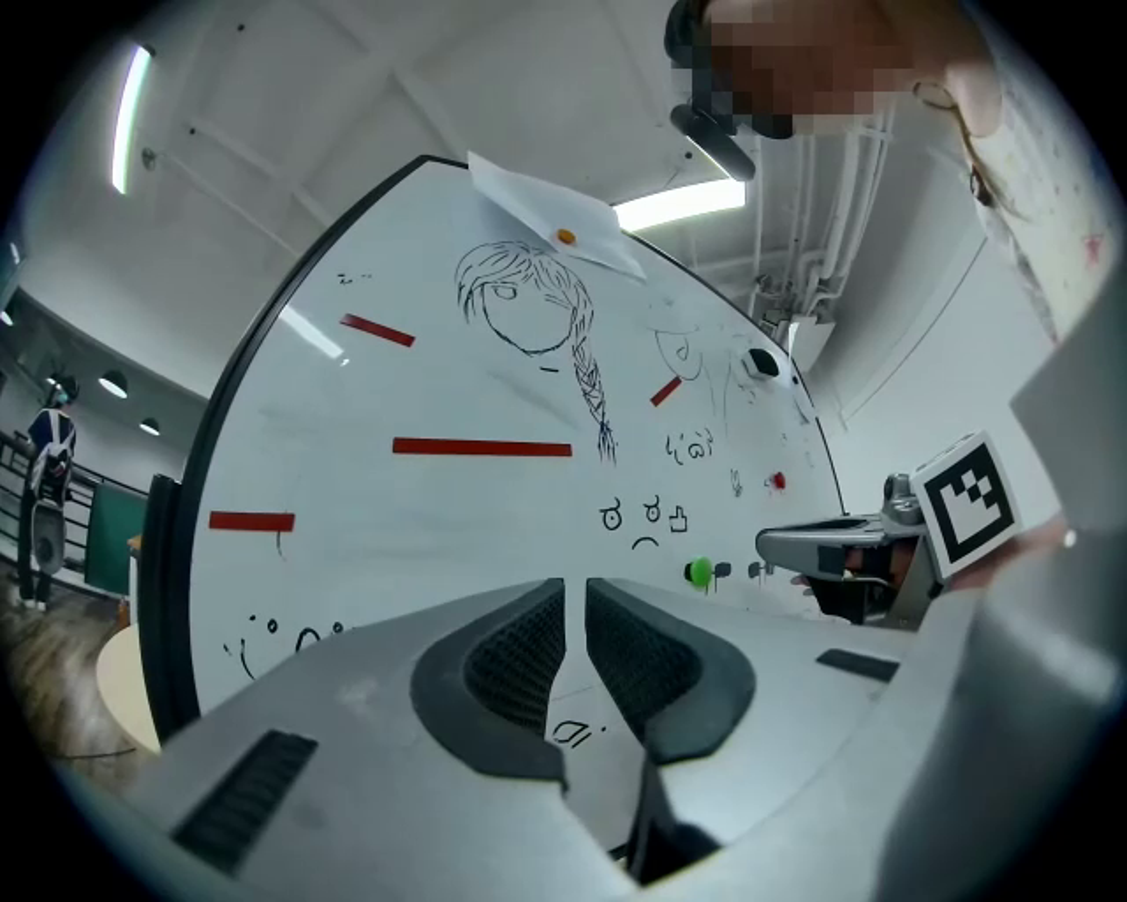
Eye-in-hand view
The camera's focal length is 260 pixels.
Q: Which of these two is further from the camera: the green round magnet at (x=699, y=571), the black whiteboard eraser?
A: The black whiteboard eraser
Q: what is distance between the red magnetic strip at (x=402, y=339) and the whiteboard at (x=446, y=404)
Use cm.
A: 6.8 cm
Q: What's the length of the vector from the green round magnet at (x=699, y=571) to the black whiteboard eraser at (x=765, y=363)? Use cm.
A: 47.4 cm
